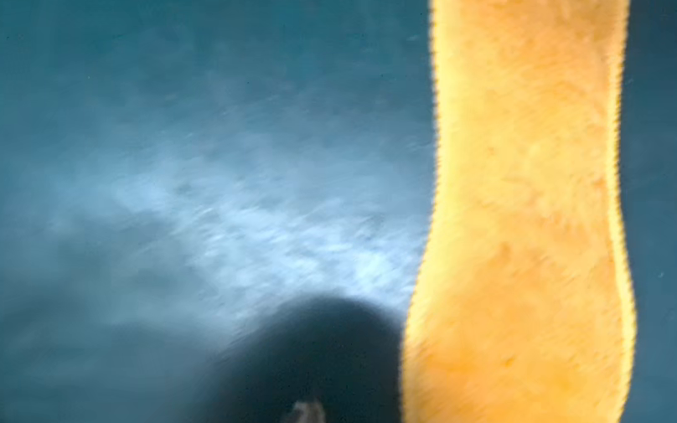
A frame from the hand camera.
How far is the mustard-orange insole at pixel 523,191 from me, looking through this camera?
17.9 centimeters, roughly.
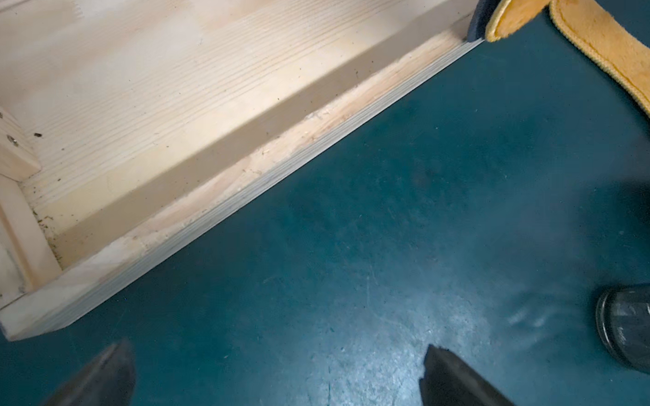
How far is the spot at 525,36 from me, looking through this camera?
33.7 centimeters, roughly.
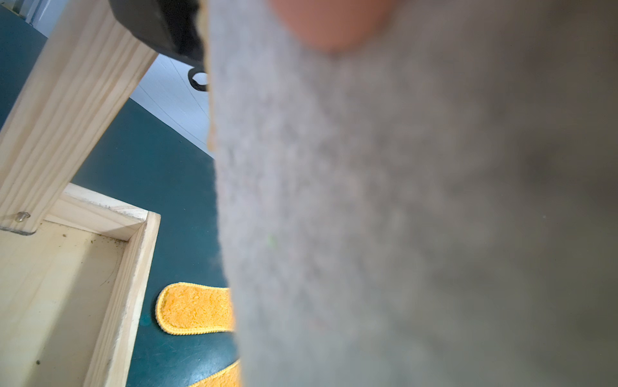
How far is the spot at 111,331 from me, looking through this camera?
20.4 centimeters, roughly.
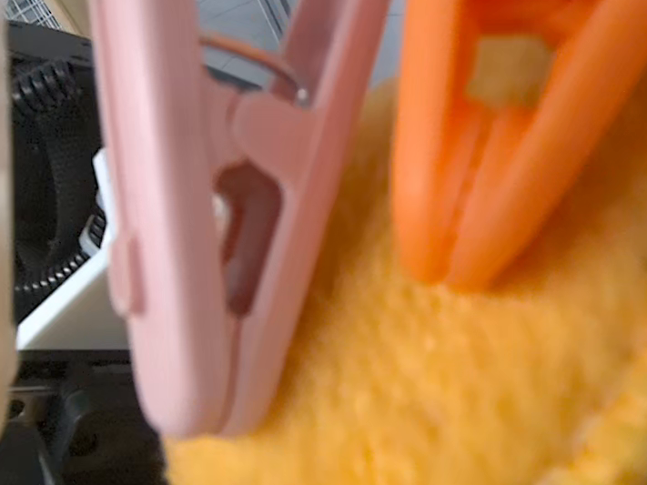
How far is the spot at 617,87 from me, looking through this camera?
5.7 centimeters, roughly.
